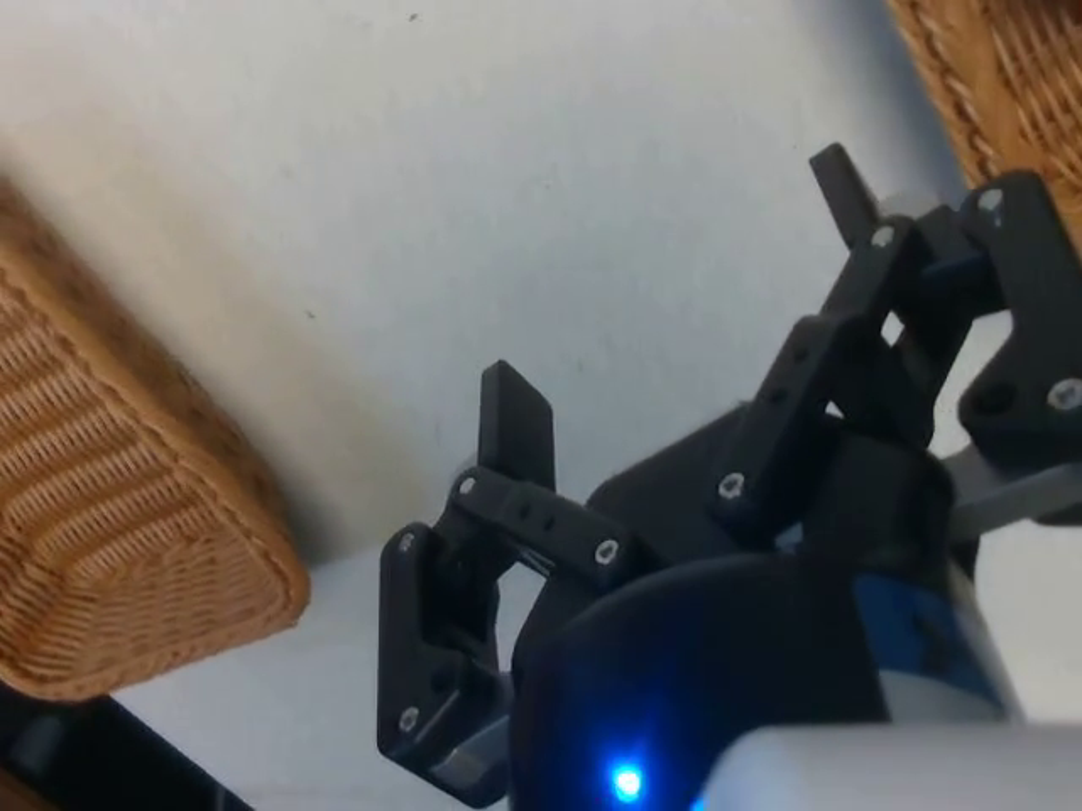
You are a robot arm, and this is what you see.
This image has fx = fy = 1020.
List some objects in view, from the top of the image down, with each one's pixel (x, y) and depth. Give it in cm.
1. brown wicker basket: [1003, 76], 37.5 cm
2. brown wicker basket: [142, 536], 55.0 cm

